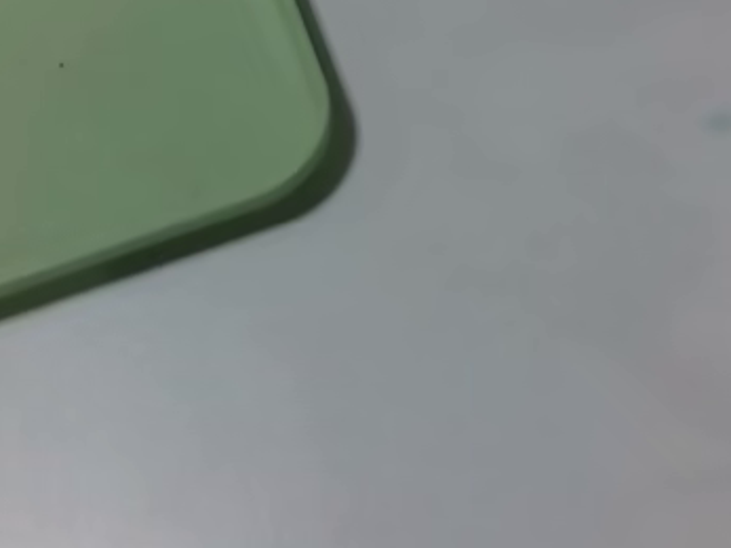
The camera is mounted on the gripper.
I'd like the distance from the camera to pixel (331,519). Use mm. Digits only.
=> 368
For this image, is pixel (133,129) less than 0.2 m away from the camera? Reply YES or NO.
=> NO.
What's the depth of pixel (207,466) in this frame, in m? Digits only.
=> 0.380
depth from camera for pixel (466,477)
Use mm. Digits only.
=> 369
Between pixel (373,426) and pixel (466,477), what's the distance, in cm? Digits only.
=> 3.1
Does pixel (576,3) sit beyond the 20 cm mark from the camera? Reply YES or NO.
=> YES.
